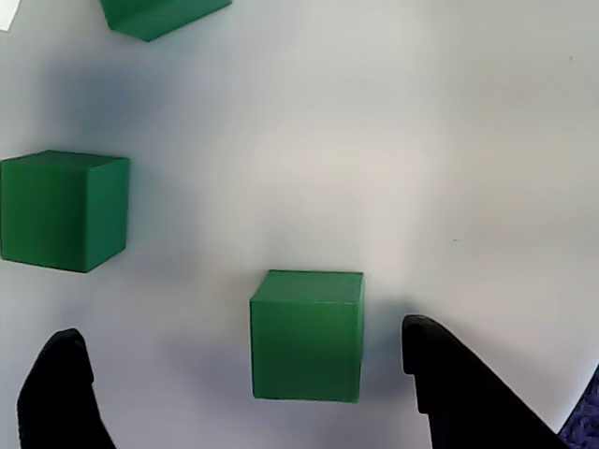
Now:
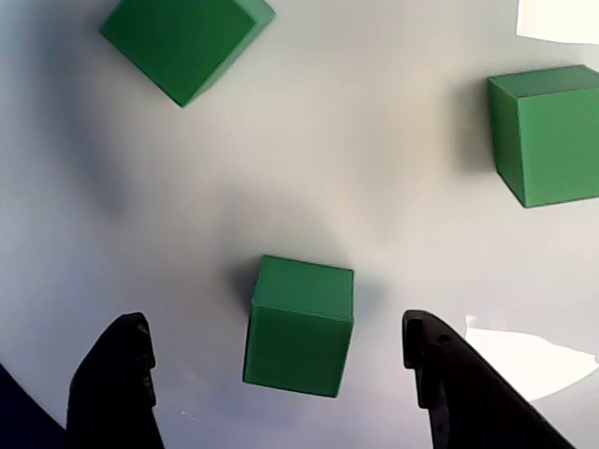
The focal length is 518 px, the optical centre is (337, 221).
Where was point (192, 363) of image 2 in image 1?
out of view
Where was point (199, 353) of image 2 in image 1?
out of view
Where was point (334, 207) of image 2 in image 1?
out of view
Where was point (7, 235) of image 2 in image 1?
out of view
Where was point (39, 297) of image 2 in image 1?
out of view
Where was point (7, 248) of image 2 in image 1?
out of view
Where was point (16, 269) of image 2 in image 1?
out of view
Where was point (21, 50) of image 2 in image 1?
out of view
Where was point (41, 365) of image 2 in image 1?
out of view
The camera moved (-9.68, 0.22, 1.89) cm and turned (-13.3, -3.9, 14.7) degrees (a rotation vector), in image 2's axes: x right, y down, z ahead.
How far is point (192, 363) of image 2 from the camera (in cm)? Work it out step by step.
In image 1: out of view, so can't triangulate
Estimated depth: about 12.1 cm
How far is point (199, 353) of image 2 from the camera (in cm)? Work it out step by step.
In image 1: out of view, so can't triangulate
Estimated depth: about 12.0 cm
